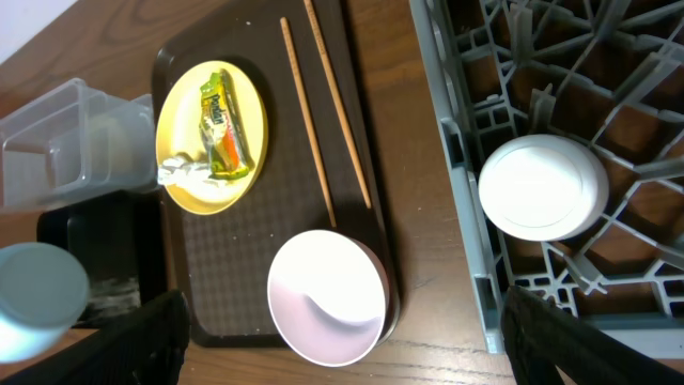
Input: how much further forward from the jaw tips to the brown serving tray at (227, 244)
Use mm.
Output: 285
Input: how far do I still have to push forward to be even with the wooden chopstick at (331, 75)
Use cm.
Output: 29.8
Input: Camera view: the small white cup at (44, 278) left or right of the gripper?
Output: left
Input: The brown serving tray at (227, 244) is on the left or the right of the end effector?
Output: left
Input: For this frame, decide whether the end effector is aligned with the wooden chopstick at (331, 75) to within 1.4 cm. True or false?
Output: False
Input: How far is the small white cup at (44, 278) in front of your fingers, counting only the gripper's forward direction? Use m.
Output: 0.203
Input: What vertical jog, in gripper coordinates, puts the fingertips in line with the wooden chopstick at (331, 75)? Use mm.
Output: up: 32
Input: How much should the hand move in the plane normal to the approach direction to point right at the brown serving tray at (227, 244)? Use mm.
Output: left: 138; down: 163
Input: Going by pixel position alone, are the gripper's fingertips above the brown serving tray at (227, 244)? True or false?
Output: False
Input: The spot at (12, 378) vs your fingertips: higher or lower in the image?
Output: Lower
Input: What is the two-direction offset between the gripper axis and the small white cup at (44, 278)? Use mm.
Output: left: 297; down: 152
